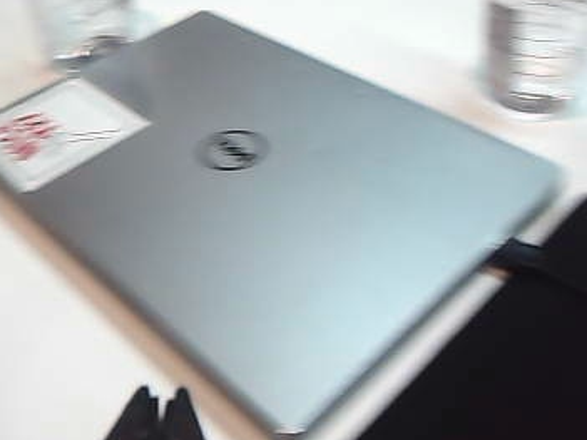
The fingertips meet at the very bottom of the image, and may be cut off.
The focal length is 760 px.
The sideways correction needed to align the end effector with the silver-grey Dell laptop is 1.1 inches right.
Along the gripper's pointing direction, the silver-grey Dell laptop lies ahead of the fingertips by 10.9 inches.
